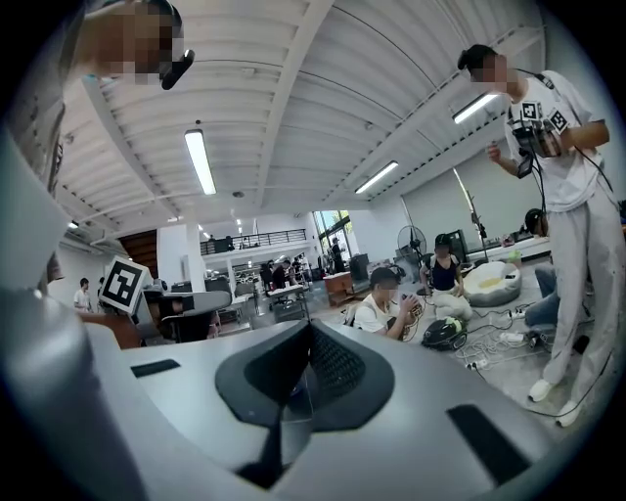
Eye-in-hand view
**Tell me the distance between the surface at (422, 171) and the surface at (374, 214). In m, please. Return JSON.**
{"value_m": 1.960}

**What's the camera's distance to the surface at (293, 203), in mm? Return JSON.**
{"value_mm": 3718}

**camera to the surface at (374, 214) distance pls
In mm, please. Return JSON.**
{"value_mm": 4646}

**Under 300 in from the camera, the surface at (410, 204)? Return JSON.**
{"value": true}

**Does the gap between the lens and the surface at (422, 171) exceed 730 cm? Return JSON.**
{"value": false}

